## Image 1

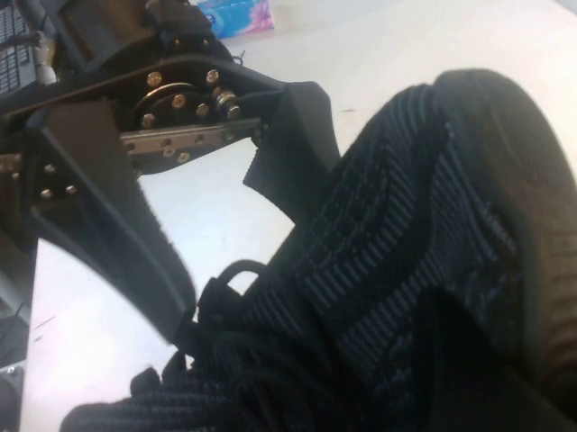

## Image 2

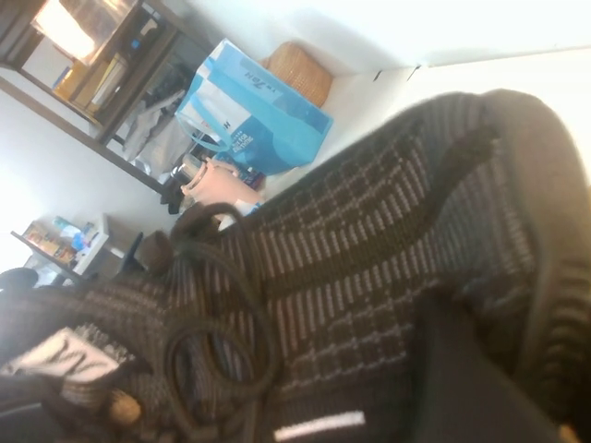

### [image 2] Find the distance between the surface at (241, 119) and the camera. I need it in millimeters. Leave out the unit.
1099

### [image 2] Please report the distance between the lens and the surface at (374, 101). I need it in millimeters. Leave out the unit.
1113

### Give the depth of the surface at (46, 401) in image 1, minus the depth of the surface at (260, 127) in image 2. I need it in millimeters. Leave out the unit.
-557

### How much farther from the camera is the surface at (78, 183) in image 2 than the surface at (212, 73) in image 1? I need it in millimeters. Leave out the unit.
2368

